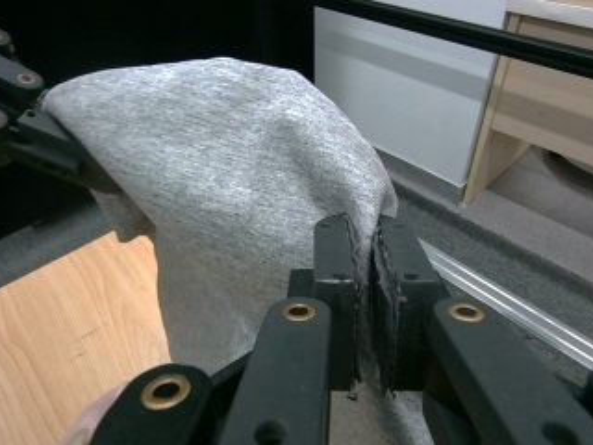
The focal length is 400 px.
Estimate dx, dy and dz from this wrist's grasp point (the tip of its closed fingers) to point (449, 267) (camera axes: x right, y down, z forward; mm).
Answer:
(471, 138, 1140)

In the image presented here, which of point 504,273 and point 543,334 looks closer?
point 543,334

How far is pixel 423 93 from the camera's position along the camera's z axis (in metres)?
1.351

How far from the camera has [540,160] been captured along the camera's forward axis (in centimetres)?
163.3

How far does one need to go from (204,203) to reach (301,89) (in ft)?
0.141

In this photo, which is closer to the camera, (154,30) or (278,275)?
(278,275)

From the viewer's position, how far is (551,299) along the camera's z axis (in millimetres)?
1129

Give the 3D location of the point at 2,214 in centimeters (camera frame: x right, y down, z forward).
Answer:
(-95.9, -2.7, 138.3)

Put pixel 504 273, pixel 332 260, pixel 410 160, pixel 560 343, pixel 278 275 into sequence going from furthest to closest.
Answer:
1. pixel 410 160
2. pixel 504 273
3. pixel 560 343
4. pixel 278 275
5. pixel 332 260

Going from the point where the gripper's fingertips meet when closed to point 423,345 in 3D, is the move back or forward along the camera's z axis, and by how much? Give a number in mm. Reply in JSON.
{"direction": "back", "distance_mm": 38}

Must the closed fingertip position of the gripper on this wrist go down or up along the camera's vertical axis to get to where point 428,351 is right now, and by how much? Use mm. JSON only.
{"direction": "down", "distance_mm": 17}

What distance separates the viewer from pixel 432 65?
127.0cm

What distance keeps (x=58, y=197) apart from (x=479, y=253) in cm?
146.1

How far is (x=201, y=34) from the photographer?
4.334 ft

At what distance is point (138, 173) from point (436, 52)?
1331 mm

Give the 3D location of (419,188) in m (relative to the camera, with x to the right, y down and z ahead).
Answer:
(0.487, -0.135, 1.559)

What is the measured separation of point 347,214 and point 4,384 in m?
0.491

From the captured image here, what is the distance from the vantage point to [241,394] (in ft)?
0.171

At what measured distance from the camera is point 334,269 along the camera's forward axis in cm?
7.7

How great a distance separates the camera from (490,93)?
118.4cm

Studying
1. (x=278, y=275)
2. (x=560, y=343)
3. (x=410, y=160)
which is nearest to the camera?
(x=278, y=275)

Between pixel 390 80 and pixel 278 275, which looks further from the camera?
pixel 390 80

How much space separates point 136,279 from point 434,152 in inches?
47.42

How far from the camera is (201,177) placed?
109 millimetres

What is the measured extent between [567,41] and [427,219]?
2.216 ft

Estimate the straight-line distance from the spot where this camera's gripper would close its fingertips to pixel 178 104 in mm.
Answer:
64

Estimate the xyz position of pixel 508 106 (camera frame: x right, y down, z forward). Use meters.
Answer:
(0.651, -0.355, 1.186)
